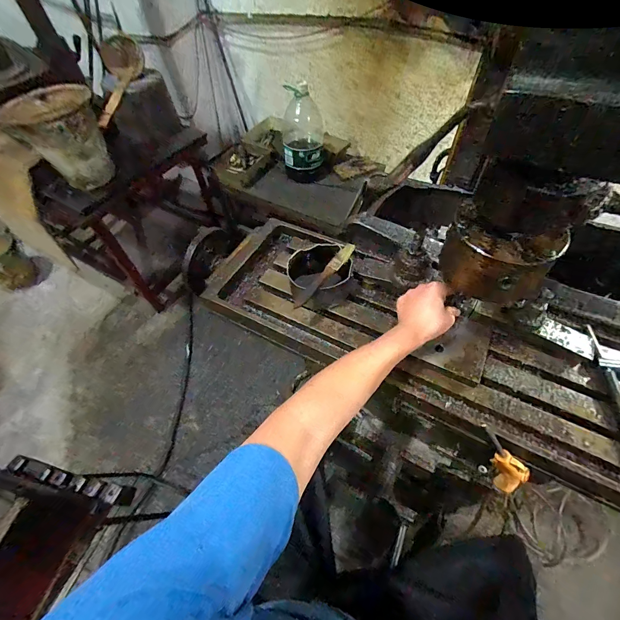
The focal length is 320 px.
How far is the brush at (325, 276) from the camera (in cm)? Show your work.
Opposite edges: (353, 245), (294, 307)
Actual span across the view ≈ 13.7 cm
Apparent span = √((353 − 294)² + (307 − 245)²) = 86 px
Distance = focal length × actual span ÷ apparent span = 320 × 13.7 ÷ 86 = 51.0 cm
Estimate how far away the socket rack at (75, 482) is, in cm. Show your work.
Opposite edges: (0, 468), (135, 495)
Actual span across the view ≈ 25.4 cm
Apparent span = √((135 − 0)² + (495 − 468)²) = 138 px
Distance = focal length × actual span ÷ apparent span = 320 × 25.4 ÷ 138 = 58.9 cm
